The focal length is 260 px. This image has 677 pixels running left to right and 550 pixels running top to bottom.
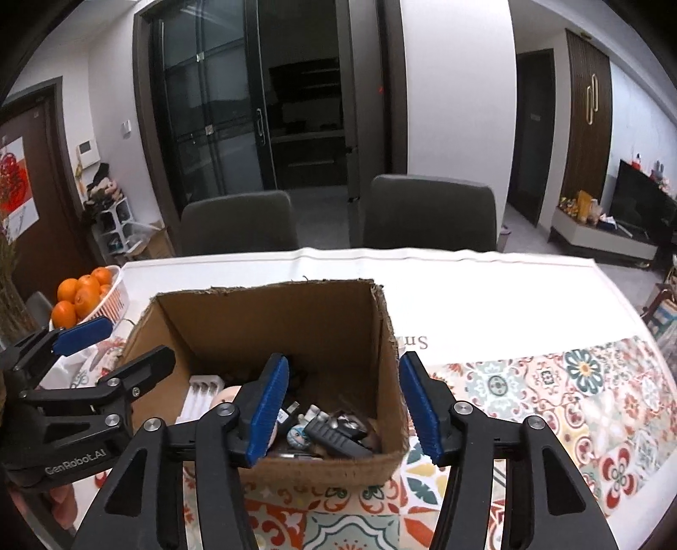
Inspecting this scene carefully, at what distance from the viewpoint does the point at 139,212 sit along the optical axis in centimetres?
138.7

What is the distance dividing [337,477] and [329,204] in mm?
2786

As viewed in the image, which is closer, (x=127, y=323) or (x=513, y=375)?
(x=513, y=375)

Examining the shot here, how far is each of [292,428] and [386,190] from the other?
0.626m

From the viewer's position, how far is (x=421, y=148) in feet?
3.619

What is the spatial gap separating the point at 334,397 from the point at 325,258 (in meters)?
0.324

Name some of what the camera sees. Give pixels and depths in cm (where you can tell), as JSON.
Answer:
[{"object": "black gadget", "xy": [335, 435], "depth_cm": 21.1}, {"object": "open cardboard box", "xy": [270, 320], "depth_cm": 24.9}, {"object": "patterned tablecloth", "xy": [571, 392]}, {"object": "small blue-and-white figurine", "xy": [298, 433], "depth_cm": 23.2}, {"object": "white battery holder", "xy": [200, 392], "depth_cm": 25.9}]

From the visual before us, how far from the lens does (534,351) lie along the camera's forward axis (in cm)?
31.3

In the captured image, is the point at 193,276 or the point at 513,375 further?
the point at 193,276

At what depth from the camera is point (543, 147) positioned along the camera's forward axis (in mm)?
1852

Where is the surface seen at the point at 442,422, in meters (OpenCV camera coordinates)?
(0.032, 0.041, 0.071)

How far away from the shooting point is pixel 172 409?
0.224 m

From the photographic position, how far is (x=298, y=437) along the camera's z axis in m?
0.229

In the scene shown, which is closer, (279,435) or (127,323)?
(279,435)

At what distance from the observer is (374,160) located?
1.378 metres

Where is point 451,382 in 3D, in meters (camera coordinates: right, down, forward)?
(0.139, 0.116, 0.299)

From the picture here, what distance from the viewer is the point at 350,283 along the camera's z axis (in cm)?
22.3

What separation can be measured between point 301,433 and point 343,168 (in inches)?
126.33
